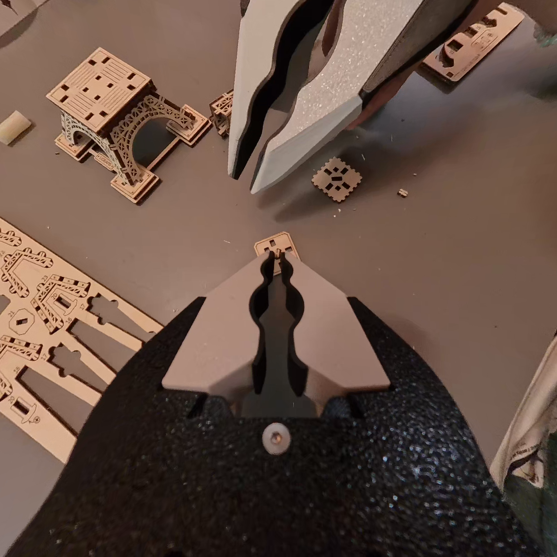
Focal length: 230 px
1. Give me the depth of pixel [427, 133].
It's roughly 0.173 metres from the lens.
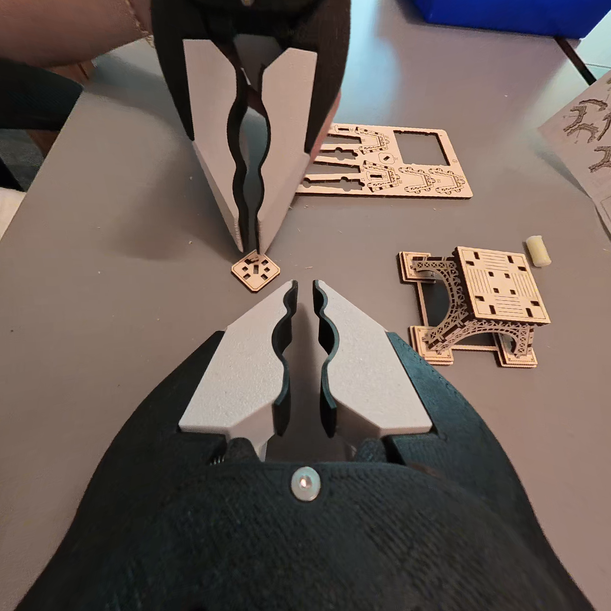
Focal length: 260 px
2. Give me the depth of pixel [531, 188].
It's roughly 0.244 metres from the lens.
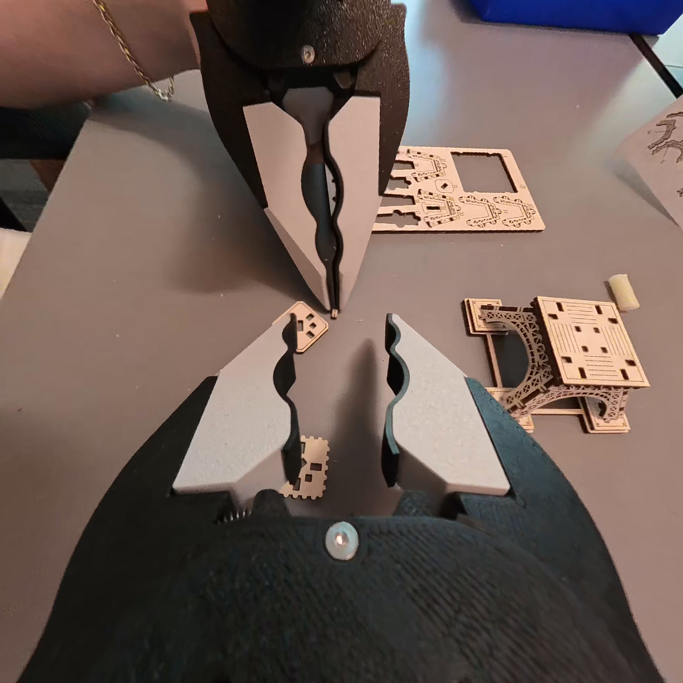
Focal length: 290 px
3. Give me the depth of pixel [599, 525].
It's roughly 0.146 metres from the lens.
